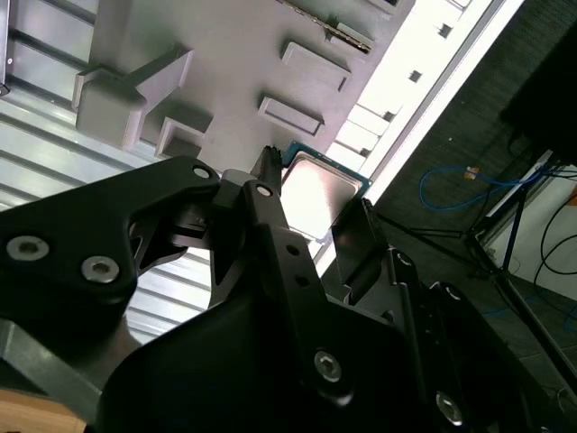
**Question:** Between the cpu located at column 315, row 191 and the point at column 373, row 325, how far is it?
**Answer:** 6.9 cm

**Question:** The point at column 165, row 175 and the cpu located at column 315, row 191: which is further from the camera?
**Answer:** the cpu located at column 315, row 191

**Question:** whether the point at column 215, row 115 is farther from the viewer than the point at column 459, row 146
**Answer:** no

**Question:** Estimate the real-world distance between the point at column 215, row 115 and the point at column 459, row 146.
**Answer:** 114.0 cm

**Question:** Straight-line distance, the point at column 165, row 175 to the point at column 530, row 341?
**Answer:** 222.7 cm

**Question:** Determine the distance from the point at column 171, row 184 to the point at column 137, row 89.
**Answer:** 12.1 cm

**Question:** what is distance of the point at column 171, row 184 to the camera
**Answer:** 9.7 cm

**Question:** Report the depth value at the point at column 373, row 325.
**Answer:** 8.6 cm

